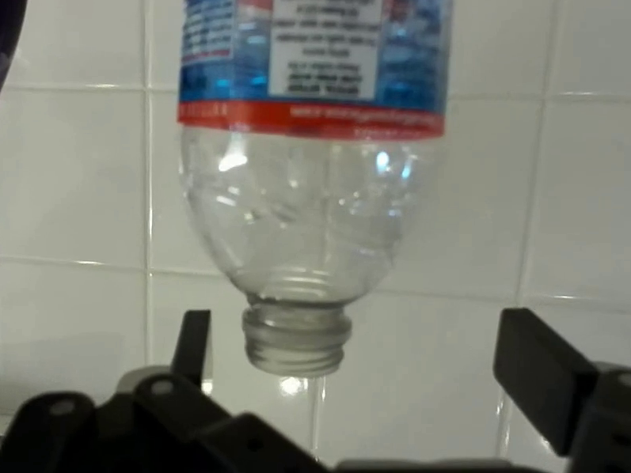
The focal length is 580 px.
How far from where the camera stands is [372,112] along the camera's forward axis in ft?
0.366

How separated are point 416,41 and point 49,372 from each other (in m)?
0.349

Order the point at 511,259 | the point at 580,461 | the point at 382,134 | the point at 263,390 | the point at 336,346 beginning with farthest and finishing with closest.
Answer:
1. the point at 263,390
2. the point at 511,259
3. the point at 336,346
4. the point at 382,134
5. the point at 580,461

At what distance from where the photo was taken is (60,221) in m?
0.353

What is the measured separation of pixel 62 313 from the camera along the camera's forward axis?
1.191 ft

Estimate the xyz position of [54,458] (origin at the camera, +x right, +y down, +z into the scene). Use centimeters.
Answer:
(-4.3, 3.6, 9.0)

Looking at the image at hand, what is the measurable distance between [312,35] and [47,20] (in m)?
0.290

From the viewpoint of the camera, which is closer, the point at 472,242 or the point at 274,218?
the point at 274,218

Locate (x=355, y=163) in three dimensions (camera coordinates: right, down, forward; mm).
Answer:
(8, -14, 115)

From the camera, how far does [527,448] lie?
0.351 metres

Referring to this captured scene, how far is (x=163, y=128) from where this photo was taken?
33.7cm

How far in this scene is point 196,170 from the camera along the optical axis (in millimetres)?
125

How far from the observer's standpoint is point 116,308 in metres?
0.359

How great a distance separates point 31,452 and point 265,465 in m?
0.040

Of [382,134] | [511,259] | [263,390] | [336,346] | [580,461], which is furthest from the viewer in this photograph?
[263,390]

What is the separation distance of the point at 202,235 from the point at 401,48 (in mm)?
59

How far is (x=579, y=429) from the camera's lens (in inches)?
3.92

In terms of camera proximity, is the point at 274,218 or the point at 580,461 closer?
the point at 580,461

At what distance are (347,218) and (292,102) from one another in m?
0.027

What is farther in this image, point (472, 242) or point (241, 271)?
point (472, 242)

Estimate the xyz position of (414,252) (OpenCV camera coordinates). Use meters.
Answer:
(0.054, 0.009, 0.334)

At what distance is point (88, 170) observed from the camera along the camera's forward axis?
0.345 metres

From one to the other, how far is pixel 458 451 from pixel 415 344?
0.072 m
